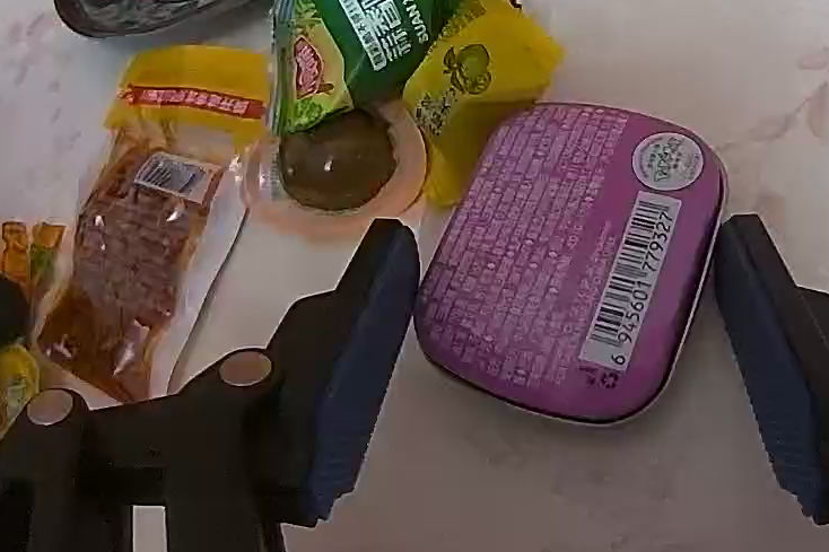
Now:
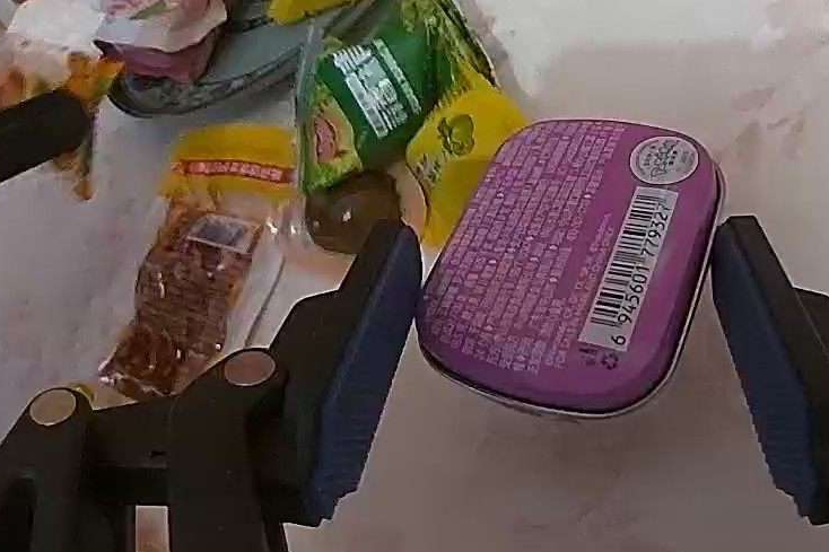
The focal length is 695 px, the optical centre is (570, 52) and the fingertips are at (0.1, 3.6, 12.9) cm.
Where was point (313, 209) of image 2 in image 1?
[288, 154]
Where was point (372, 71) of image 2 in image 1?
out of view
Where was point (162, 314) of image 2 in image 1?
[103, 273]
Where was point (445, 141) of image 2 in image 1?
[454, 76]
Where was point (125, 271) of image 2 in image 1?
[64, 218]
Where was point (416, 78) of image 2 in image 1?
out of view
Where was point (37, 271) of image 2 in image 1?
out of view
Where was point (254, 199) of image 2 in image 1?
[215, 136]
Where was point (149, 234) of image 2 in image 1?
[92, 174]
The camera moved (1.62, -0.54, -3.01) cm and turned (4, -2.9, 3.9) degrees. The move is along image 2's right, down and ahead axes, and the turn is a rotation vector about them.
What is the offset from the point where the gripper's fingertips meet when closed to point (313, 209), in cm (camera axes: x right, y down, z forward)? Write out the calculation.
Same point in image 1: (288, 154)
Lens distortion: too large to triangulate
Depth by eye ≈ 17.5 cm
Right of the camera ≈ -6.9 cm
Down from the camera ≈ 4.2 cm
Offset = (right, down, depth) - fingertips = (-6.9, 4.2, 17.5) - (0.1, 3.6, 12.9) = (-7.0, 0.6, 4.6) cm
Between the fingers? no
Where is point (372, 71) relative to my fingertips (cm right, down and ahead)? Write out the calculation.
Same point in image 1: out of view, so can't triangulate
Depth by eye ≈ 17.4 cm
Right of the camera = (x - centre x) × depth / focal length = (372 - 570) × 17.4 / 695 = -5.0 cm
Down from the camera = (y - centre y) × depth / focal length = (71 - 52) × 17.4 / 695 = 0.5 cm
Offset = (right, down, depth) - fingertips = (-5.0, 0.5, 17.4) - (0.1, 3.6, 12.9) = (-5.1, -3.1, 4.5) cm
Between the fingers? no
